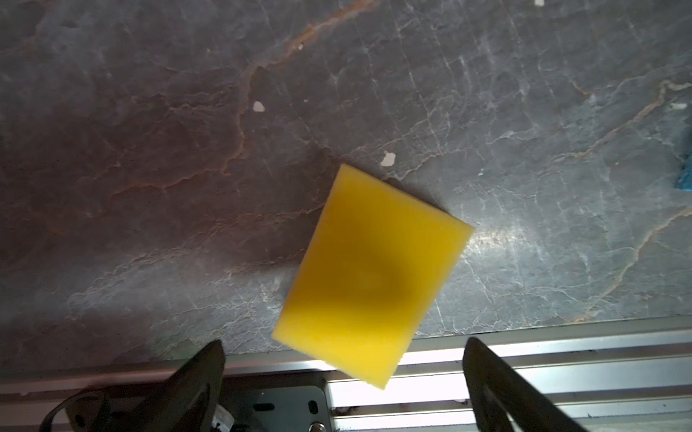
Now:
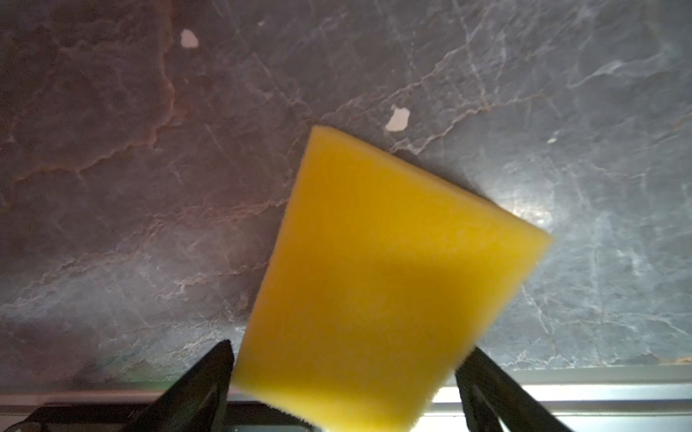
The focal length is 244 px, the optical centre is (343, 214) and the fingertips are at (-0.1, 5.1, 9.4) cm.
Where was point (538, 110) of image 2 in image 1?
[471, 156]
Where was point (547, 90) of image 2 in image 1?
[475, 145]
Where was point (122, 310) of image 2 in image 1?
[177, 295]
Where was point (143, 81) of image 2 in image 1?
[224, 130]
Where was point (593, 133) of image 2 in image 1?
[503, 170]
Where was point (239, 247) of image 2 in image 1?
[277, 243]
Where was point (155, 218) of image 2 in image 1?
[217, 222]
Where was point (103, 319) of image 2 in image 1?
[159, 303]
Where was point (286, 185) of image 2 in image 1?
[314, 199]
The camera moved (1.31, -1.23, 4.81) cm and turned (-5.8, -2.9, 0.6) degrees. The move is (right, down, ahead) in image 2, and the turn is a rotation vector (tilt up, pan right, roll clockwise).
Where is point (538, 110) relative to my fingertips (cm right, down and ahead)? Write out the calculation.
Match in image 1: (471, 156)
Lens distortion: small
With the camera's turn undone = (471, 156) rotated by (5.8, 2.9, -0.6) degrees = (491, 126)
Disparity in x = 491 - 538 = -47 px
Pixels from centre = 491 - 343 = 148 px
Depth = (focal length * move right - pixels from centre * move ahead) / disparity = (244 * 1.31 - 148 * 4.81) / (-47) = (319.64 - 711.88) / (-47) = -392.24 / (-47) = 8.3 cm
Right of the camera ≈ 6.7 cm
Down from the camera ≈ -3.3 cm
Offset = (right, down, depth) - fingertips = (6.7, -3.3, 8.3) - (-0.1, 5.1, 9.4) = (6.8, -8.4, -1.1) cm
Between the fingers? no
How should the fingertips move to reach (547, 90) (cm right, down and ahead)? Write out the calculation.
Match in image 1: (475, 145)
Lens distortion: small
With the camera's turn undone = (475, 145) rotated by (5.8, 2.9, -0.6) degrees = (496, 113)
Disparity in x = 496 - 547 = -51 px
Pixels from centre = 496 - 343 = 153 px
Depth = (focal length * move right - pixels from centre * move ahead) / disparity = (244 * 1.31 - 153 * 4.81) / (-51) = (319.64 - 735.93) / (-51) = -416.29 / (-51) = 8.2 cm
Right of the camera ≈ 6.8 cm
Down from the camera ≈ -3.9 cm
Offset = (right, down, depth) - fingertips = (6.8, -3.9, 8.2) - (-0.1, 5.1, 9.4) = (6.9, -9.0, -1.2) cm
Between the fingers? no
